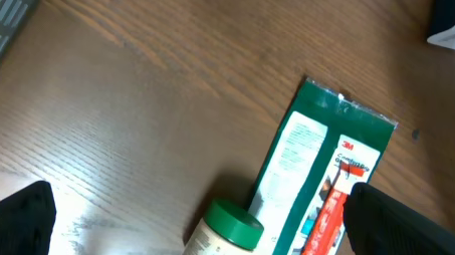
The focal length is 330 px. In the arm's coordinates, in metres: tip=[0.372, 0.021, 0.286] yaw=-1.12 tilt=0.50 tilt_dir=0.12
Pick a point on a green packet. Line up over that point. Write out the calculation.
Green packet: pixel (333, 133)
Where the gripper would land: (152, 116)
Error right in the image ≈ 0.227 m
Error up in the image ≈ -0.021 m
Image right, in the arm's axes = (cos(yaw), sin(yaw)) = (cos(-1.12), sin(-1.12)) = (0.436, -0.900)
Image up, in the arm's axes = (-sin(yaw), cos(yaw)) = (0.900, 0.436)
Move = error right × image right + error up × image up = 0.227 × (0.436, -0.900) + (-0.021) × (0.900, 0.436) = (0.080, -0.213) m
Goal = tip + move = (0.372, 0.021) + (0.080, -0.213) = (0.452, -0.192) m
Length of the move = √(0.080² + (-0.213)²) = 0.228 m
Already lined up (within 0.02 m)? 0.228 ≥ 0.02, so no
